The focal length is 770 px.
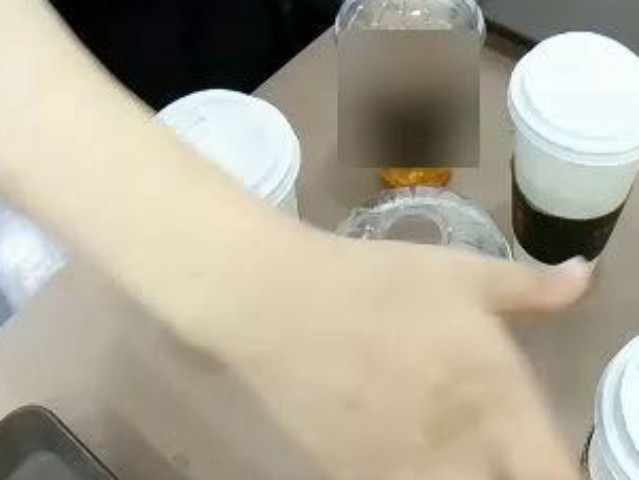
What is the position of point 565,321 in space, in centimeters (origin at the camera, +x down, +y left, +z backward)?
(5.4, -16.6, -49.9)

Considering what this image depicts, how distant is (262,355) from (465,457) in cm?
8.0

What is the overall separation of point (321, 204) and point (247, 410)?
0.170 m

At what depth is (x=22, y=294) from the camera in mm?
1663

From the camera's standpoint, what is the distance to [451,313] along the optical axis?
263mm

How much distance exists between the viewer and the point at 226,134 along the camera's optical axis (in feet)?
1.325

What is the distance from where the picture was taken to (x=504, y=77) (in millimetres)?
630

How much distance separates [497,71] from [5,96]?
45.3cm

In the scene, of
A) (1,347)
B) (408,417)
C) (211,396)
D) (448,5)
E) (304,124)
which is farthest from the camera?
(304,124)

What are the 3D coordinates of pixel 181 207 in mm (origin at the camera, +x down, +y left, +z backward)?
(-12, 50, -273)

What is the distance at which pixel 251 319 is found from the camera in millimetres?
267

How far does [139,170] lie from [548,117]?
0.220 metres

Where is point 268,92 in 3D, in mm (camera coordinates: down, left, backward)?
(-127, 45, -656)

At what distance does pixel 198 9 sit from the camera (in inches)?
24.37

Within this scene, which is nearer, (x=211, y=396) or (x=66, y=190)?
(x=66, y=190)

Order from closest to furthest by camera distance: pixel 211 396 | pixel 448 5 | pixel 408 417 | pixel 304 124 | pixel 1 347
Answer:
pixel 408 417 < pixel 448 5 < pixel 211 396 < pixel 1 347 < pixel 304 124

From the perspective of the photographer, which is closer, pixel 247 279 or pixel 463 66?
pixel 247 279

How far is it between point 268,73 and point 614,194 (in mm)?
390

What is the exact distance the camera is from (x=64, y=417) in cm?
51.0

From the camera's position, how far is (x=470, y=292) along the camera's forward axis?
0.268 m

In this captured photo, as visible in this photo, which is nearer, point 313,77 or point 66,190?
point 66,190

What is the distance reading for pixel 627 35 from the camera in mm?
643

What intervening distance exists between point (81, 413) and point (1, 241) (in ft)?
4.563
